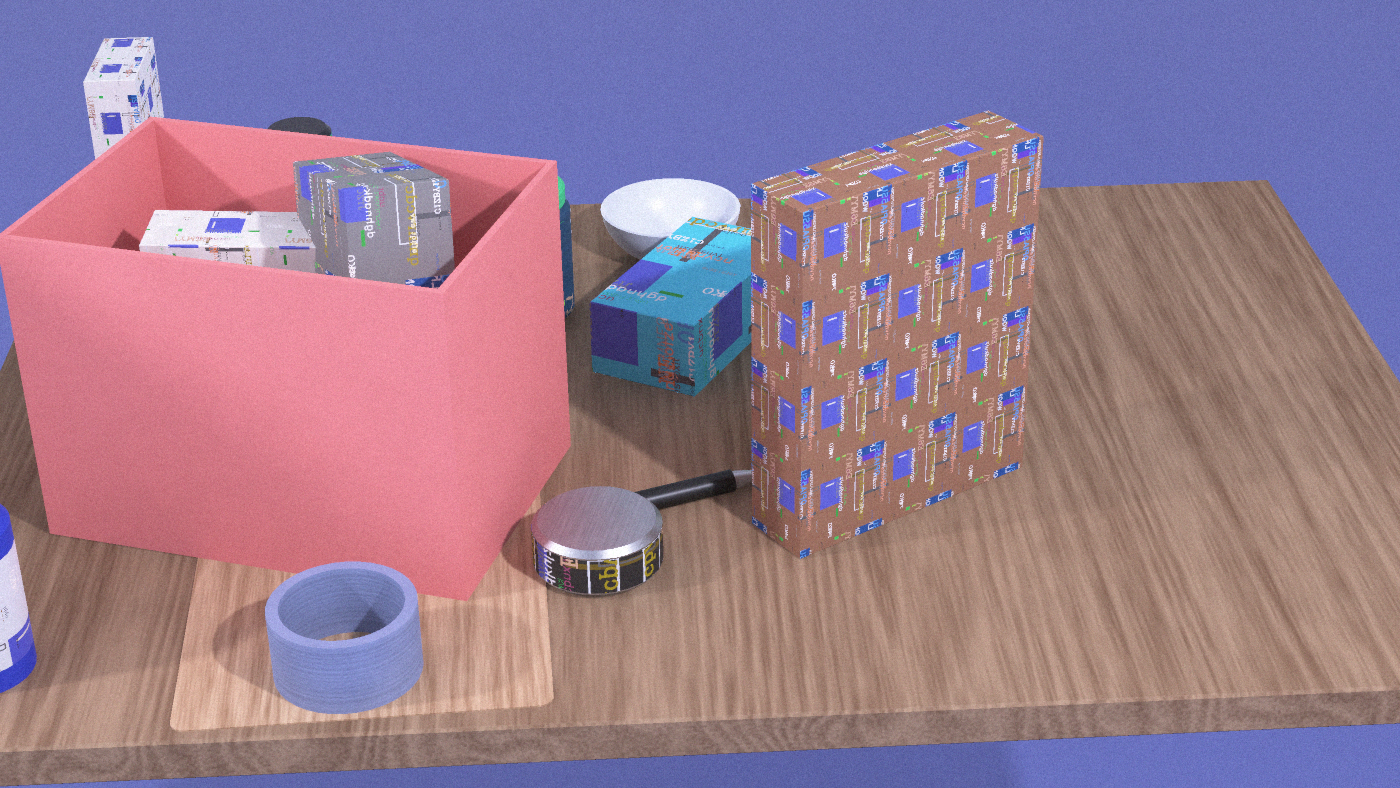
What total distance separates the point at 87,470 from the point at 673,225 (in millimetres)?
600

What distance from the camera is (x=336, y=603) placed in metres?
1.417

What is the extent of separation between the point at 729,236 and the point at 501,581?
419mm

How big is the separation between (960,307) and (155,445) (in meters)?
0.527

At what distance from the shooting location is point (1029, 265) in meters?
1.510

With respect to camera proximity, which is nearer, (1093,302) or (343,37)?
(1093,302)

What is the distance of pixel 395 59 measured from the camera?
4.711 meters

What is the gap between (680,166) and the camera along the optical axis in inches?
166.17

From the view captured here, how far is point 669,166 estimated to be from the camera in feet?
13.850

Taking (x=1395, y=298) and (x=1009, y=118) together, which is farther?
(x=1009, y=118)

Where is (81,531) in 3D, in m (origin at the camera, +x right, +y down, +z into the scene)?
(-0.412, 0.092, 1.524)

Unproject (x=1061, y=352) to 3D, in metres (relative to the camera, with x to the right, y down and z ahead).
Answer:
(0.274, -0.032, 1.735)

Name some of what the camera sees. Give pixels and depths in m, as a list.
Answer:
- box (677, 310): 1.675 m

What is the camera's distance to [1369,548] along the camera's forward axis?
1497mm

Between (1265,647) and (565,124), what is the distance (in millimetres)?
3131

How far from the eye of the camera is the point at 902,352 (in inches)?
57.95

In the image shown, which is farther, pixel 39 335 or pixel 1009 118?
pixel 1009 118

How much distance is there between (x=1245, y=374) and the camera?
170.2 cm
